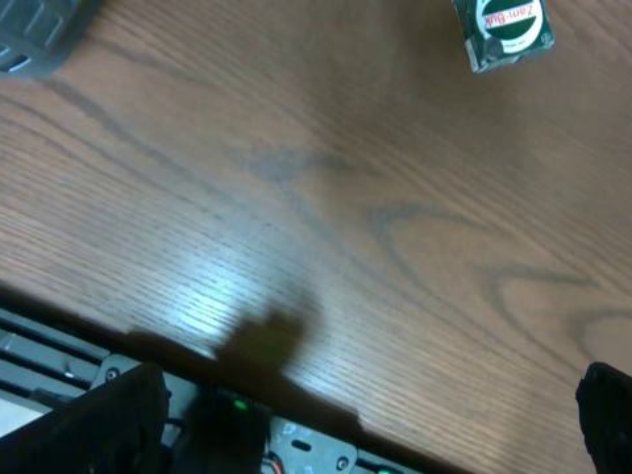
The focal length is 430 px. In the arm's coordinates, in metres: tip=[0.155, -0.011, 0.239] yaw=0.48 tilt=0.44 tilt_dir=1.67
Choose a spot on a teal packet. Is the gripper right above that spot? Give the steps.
Teal packet: pixel (507, 32)
Where the gripper would land: (313, 262)
Error right in the picture ~ 0.144 m
Error up in the picture ~ 0.179 m
Picture right, in the arm's axes = (cos(yaw), sin(yaw)) = (cos(0.48), sin(0.48)) = (0.887, 0.462)
Picture up, in the arm's axes = (-sin(yaw), cos(yaw)) = (-0.462, 0.887)
Move = error right * picture right + error up * picture up = 0.144 * (0.887, 0.462) + 0.179 * (-0.462, 0.887) = (0.045, 0.225) m
New position = tip + move = (0.155, -0.011) + (0.045, 0.225) = (0.200, 0.214) m
Distance to move = sqrt(0.045**2 + 0.225**2) = 0.229 m
Lined up (within 0.02 m)? 0.229 >= 0.02, so no
